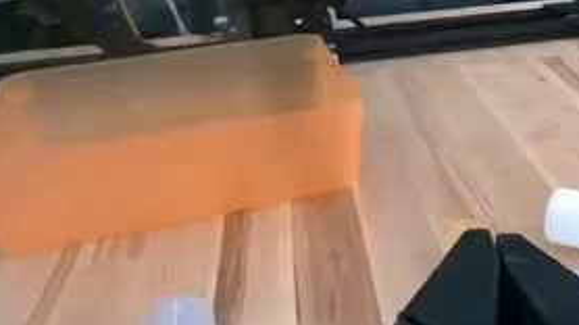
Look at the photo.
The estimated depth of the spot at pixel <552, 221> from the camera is 0.365 metres.
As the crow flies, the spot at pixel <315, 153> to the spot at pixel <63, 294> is 0.172 metres.
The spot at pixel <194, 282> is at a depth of 0.411 metres.
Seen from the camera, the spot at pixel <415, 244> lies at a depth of 0.408 metres.
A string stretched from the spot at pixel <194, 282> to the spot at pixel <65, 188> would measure 0.101 metres.
